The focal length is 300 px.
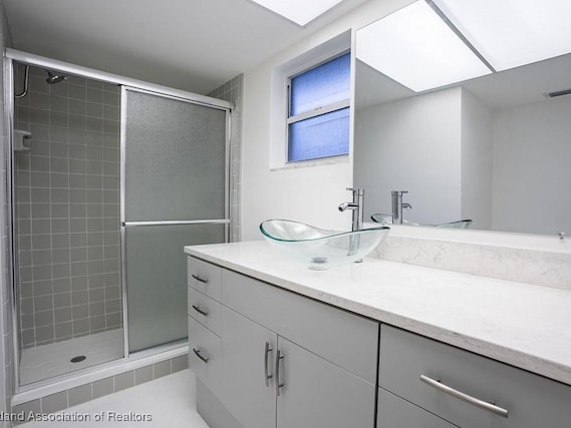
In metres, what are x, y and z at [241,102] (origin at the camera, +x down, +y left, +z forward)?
(-0.89, 0.35, 2.42)

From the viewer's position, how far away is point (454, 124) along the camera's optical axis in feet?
3.92

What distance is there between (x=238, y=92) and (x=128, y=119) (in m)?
0.88

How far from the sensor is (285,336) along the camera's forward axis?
1.01m

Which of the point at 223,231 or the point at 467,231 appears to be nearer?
the point at 467,231

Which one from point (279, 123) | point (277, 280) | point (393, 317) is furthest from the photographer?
point (279, 123)

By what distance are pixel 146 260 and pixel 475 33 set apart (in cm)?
215

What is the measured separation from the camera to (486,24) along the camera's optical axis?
1.09 metres

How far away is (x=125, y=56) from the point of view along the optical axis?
2129 mm

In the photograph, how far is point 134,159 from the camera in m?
2.00

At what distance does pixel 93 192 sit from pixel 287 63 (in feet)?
6.31

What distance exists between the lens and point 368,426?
75cm

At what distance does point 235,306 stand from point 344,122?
4.06 ft

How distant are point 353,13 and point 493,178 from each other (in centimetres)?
111

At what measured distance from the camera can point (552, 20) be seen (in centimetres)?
95

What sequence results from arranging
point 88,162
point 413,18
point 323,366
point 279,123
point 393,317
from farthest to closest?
1. point 88,162
2. point 279,123
3. point 413,18
4. point 323,366
5. point 393,317

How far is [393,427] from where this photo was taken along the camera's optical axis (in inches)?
27.4

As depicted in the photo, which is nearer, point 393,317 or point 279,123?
point 393,317

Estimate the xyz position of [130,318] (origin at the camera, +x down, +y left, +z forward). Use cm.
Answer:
(69, 102, 202)

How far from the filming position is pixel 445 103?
1226 millimetres

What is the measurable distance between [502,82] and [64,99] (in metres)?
2.93

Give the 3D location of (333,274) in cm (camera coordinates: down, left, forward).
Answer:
(22, -18, 110)

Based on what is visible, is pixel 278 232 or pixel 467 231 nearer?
pixel 467 231
